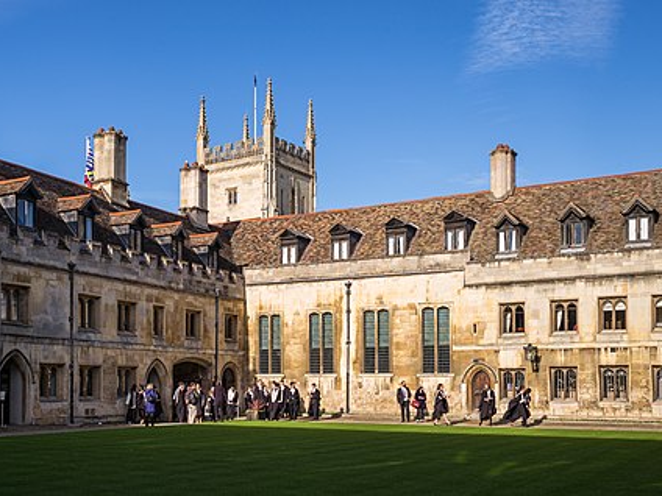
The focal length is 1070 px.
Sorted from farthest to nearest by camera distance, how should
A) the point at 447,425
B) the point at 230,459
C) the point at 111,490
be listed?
the point at 447,425
the point at 230,459
the point at 111,490

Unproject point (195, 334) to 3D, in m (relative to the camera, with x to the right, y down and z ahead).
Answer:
(-5.43, 3.48, 42.70)

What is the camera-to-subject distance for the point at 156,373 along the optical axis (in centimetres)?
4043

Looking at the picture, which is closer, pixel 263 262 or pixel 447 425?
pixel 447 425

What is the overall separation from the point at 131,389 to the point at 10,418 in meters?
4.95

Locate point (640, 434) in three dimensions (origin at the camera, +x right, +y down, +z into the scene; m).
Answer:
(8.57, 5.16, 29.86)

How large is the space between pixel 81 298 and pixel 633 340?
19.2 metres

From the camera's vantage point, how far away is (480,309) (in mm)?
40588

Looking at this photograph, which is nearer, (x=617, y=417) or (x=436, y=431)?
(x=436, y=431)

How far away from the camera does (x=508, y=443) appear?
24.3 meters

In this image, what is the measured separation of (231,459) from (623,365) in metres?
22.4

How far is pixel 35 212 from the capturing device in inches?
1392

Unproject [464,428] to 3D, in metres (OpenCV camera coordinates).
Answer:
(4.11, 5.56, 33.06)

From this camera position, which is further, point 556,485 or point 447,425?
point 447,425

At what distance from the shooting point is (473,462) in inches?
745

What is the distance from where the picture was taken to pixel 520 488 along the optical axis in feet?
48.9

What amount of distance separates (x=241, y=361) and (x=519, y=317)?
12209 mm

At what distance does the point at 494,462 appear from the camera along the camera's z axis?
19030 mm

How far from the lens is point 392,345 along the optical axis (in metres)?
42.1

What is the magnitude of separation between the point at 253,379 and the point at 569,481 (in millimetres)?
30045

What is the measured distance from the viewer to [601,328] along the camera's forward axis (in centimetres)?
3849

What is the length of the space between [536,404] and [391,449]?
61.6 feet

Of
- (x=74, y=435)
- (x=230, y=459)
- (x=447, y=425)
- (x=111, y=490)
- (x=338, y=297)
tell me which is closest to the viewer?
(x=111, y=490)
